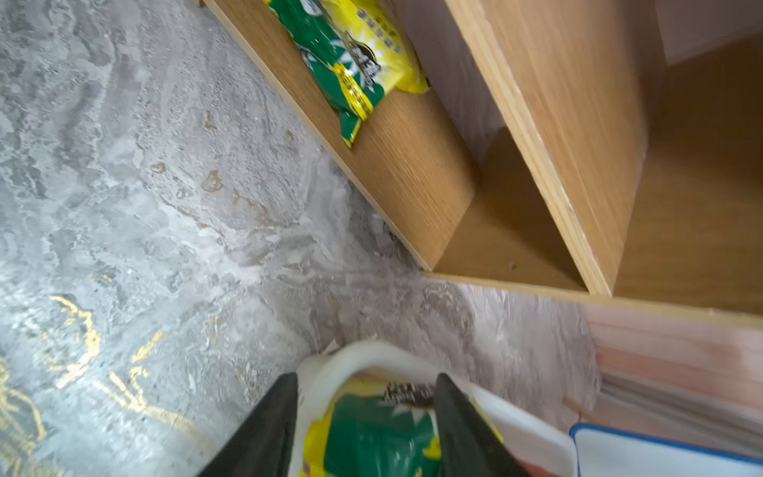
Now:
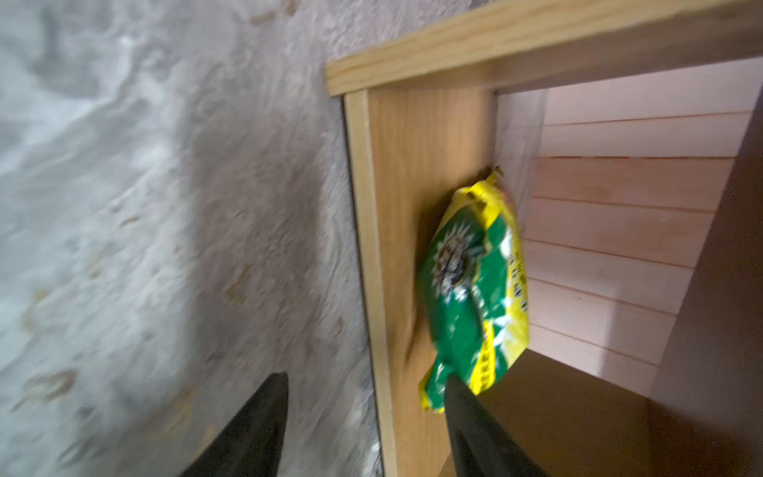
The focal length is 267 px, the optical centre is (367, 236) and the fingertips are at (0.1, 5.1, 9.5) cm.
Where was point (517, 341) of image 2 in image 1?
[390, 72]
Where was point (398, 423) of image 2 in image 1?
[369, 185]
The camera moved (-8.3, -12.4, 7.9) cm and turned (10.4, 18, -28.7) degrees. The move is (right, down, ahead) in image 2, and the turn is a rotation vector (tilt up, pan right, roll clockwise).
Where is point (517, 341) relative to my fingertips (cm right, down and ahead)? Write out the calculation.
In image 1: (390, 72)
Lens distortion: small, but non-square pixels can throw off triangulation
Depth ≈ 13.4 cm
Right of the camera ≈ 7.6 cm
Down from the camera ≈ 5.0 cm
Offset = (right, down, depth) - fingertips = (7.6, 5.0, 13.4) - (0.1, 5.1, 9.5) = (7.5, -0.1, 3.9) cm
Between the fingers? no
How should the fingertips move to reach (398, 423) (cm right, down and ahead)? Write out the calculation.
In image 1: (369, 185)
Lens distortion: small, but non-square pixels can throw off triangulation
Depth ≈ 16.7 cm
Right of the camera ≈ 2.0 cm
Down from the camera ≈ 11.0 cm
Offset = (right, down, depth) - fingertips = (2.0, 11.0, 16.7) - (0.1, 5.1, 9.5) = (1.9, 5.9, 7.2) cm
Between the fingers? no
